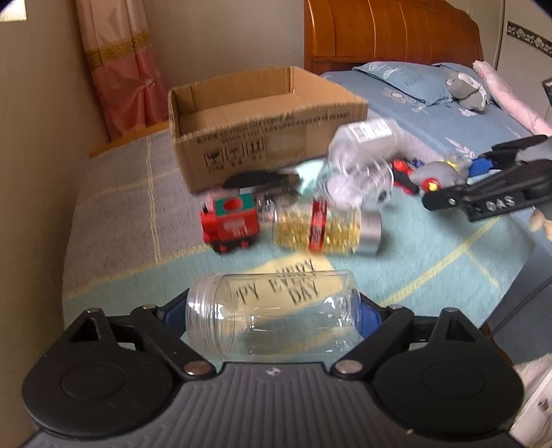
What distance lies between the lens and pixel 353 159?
275 millimetres

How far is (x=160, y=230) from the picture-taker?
0.261m

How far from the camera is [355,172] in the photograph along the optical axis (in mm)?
272

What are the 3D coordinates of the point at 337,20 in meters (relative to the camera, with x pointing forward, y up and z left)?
(0.839, 0.949, -0.289)

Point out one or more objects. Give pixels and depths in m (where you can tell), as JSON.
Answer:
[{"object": "empty clear plastic jar", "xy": [269, 310]}, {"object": "open cardboard box", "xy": [262, 137], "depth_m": 0.274}, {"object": "red toy train", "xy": [233, 220], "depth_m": 0.210}, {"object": "wooden headboard", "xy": [390, 31], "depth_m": 0.933}, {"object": "black lid", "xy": [255, 179], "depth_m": 0.277}]

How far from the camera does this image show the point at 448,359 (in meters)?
0.054

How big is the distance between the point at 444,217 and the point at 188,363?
30.4cm

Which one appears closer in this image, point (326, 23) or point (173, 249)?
point (173, 249)

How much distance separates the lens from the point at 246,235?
22.5cm

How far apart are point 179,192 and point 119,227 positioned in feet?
0.284

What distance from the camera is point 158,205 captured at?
286 mm

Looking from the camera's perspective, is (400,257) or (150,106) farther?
(150,106)

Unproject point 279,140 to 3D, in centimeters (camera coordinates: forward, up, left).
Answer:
(28.6, 10.5, -0.8)

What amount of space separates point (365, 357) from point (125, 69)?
88.5 cm

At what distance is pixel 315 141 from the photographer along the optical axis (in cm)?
30.6

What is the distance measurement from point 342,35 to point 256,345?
126.9cm

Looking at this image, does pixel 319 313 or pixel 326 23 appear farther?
pixel 326 23

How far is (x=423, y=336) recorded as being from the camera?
3.26 inches
